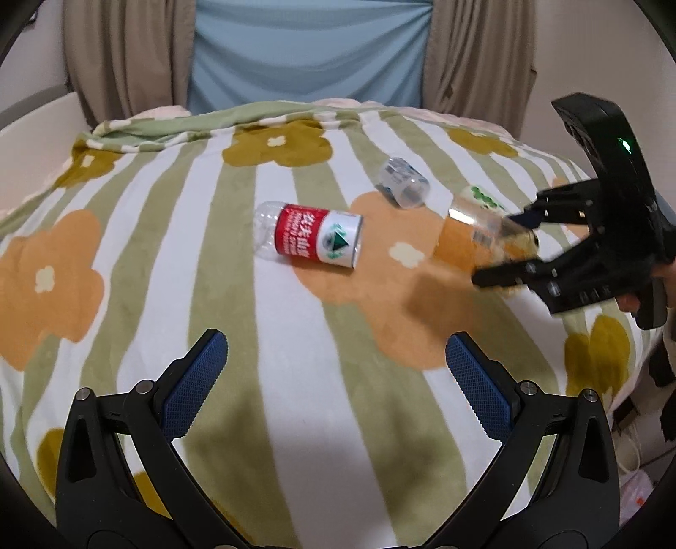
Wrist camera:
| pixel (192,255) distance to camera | 11.9 inches |
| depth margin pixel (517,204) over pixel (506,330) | 7.7 inches |
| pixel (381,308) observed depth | 10.6 inches |
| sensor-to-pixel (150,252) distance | 11.7 inches |
